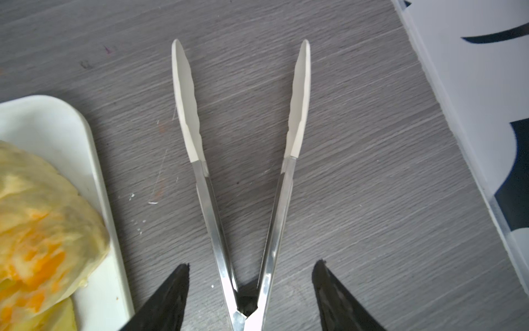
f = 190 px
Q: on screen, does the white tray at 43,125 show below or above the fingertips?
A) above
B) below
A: A
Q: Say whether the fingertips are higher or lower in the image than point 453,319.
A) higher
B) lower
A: A
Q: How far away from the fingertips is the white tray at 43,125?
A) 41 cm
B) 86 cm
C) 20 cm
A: C
